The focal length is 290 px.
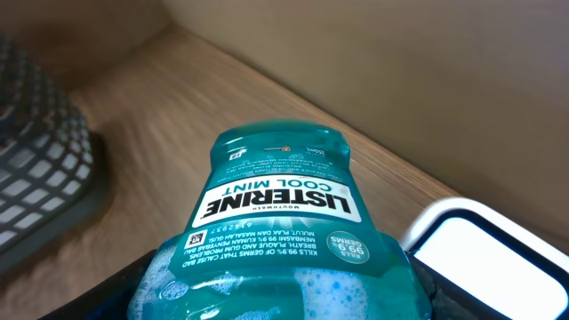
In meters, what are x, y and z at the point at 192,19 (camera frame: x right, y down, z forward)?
(-0.190, -0.299, 0.611)

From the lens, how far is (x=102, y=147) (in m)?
0.496

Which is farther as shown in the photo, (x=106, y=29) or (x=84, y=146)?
(x=106, y=29)

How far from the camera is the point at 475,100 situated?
7.94 inches

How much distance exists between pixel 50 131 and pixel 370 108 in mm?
378

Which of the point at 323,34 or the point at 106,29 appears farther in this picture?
the point at 106,29

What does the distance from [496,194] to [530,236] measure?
9.7 centimetres

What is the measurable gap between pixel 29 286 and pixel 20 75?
264 mm

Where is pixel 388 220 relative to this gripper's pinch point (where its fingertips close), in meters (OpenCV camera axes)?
(0.102, 0.023, 0.181)

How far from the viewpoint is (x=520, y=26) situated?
15.1 centimetres

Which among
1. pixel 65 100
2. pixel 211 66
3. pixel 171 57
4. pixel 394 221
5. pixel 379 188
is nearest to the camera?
pixel 394 221

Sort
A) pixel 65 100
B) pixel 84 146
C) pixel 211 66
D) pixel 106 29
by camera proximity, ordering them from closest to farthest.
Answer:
pixel 84 146 < pixel 65 100 < pixel 211 66 < pixel 106 29

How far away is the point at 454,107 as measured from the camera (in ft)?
0.721

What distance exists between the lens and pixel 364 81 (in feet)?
0.954

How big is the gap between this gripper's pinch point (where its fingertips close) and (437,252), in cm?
12.6

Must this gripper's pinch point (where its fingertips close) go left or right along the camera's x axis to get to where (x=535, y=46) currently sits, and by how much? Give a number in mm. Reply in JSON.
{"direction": "right", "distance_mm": 135}

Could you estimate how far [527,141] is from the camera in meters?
0.190

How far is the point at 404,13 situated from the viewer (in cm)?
20.1

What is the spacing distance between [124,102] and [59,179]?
25.8 cm

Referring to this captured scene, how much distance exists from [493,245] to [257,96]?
358 millimetres

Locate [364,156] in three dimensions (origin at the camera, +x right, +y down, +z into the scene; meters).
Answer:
(0.094, -0.003, 0.325)

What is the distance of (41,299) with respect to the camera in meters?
0.345

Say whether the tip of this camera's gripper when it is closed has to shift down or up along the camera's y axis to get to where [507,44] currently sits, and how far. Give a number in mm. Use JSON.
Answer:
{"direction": "up", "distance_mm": 100}

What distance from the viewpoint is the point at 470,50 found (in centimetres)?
18.0

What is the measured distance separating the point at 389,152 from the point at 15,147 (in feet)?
1.312

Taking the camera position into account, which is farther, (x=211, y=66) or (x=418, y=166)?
(x=211, y=66)

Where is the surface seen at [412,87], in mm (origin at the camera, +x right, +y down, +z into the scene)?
(110, -61, 242)
